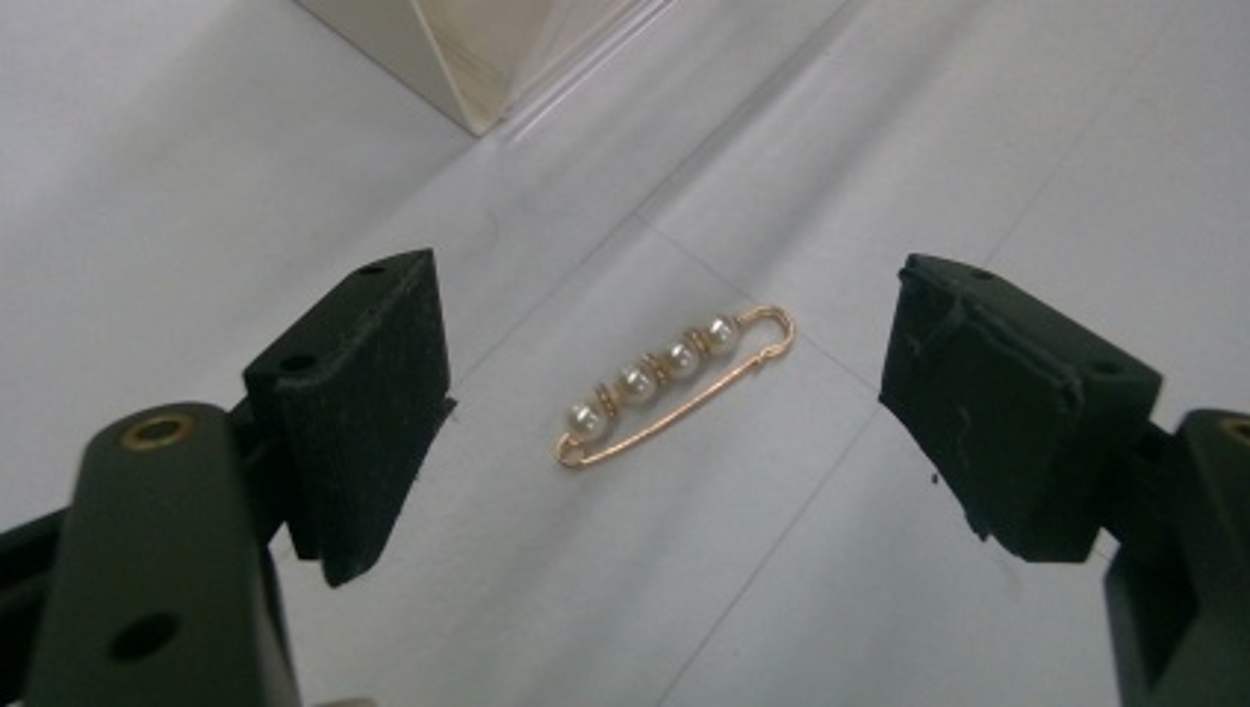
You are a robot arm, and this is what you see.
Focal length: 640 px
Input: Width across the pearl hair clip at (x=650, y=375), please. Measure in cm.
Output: 1.8 cm
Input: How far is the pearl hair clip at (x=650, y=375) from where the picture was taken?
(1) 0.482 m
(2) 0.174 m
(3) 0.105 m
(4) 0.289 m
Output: 2
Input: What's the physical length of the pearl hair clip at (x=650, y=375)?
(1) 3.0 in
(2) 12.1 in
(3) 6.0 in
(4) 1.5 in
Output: 1
